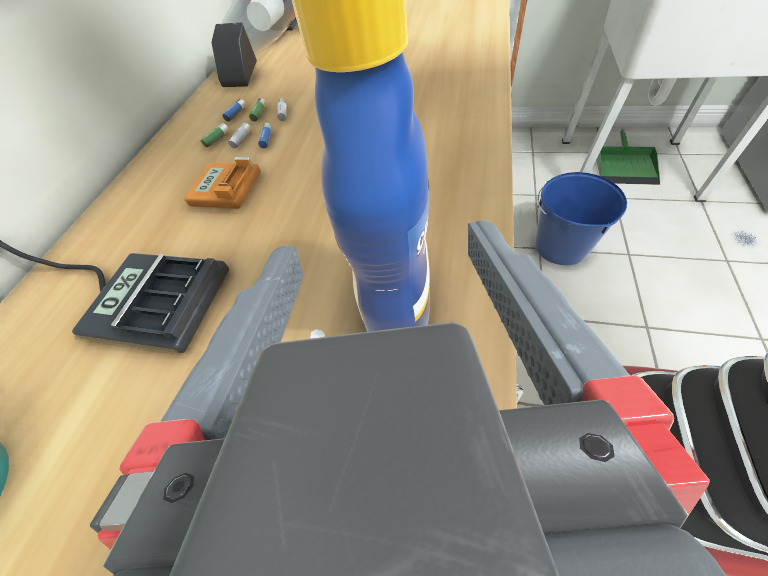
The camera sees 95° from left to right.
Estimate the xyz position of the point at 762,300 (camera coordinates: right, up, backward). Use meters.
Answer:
(1.327, -0.044, -1.231)

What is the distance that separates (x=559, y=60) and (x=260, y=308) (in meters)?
2.09

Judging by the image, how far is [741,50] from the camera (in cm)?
105.5

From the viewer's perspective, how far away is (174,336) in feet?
1.10

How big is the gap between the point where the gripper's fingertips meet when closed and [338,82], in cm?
8.1

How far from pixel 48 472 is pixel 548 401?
412mm

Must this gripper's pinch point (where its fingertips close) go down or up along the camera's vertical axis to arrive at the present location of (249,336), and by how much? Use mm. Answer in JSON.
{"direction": "down", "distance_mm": 33}

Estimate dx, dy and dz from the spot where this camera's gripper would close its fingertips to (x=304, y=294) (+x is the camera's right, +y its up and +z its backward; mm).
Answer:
(-85, -25, -209)

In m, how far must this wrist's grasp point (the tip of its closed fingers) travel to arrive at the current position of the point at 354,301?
0.20

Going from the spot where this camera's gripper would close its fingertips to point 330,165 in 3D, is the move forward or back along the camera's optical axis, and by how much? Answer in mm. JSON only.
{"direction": "forward", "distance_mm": 19}

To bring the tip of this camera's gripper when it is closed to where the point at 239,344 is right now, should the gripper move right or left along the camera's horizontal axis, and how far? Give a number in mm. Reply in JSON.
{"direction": "left", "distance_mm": 43}

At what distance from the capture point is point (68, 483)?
0.29 metres

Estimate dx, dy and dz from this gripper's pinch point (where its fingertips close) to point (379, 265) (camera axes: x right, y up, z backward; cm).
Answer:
(-0.2, -0.4, -5.3)

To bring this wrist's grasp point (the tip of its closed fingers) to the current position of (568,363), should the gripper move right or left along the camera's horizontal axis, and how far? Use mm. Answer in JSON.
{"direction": "right", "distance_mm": 44}

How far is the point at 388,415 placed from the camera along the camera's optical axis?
0.04 metres

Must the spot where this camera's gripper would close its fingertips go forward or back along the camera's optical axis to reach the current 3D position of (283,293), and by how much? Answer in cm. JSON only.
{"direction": "back", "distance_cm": 2.9}

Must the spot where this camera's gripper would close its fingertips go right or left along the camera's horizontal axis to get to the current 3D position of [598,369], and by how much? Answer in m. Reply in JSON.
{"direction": "right", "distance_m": 0.049}

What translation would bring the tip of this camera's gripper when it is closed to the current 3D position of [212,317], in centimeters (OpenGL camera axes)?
(-18.2, -5.0, -20.6)

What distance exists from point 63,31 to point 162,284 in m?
0.39

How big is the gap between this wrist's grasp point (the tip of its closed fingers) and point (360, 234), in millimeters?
35
